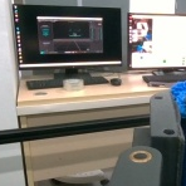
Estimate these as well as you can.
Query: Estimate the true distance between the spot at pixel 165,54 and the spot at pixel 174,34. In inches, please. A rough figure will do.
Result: Looks like 6 inches.
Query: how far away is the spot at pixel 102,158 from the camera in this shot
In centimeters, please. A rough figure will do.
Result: Roughly 145 centimeters.
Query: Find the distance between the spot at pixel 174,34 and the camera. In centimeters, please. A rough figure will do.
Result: It's roughly 169 centimeters from the lens.
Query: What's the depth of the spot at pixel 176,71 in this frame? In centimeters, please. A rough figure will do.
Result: About 179 centimeters.
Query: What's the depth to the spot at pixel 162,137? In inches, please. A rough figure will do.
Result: Roughly 3 inches.
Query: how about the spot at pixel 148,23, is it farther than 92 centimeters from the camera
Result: Yep.
